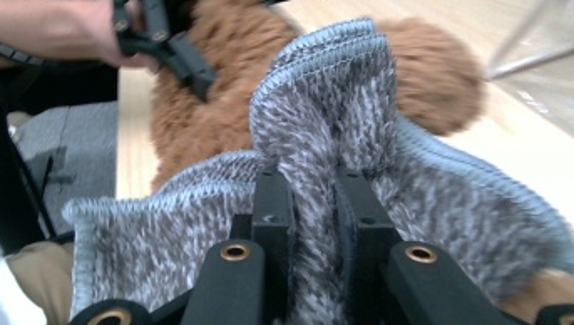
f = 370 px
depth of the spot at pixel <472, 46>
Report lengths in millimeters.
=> 408 mm.
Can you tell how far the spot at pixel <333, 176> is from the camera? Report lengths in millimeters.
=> 102 mm.
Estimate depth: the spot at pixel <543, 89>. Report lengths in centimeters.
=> 33.9 cm.
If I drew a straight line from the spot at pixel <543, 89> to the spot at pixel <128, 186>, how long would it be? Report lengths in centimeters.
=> 37.5 cm.
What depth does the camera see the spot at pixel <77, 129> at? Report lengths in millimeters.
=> 1512 mm.
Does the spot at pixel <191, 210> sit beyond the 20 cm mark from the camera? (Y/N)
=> N.
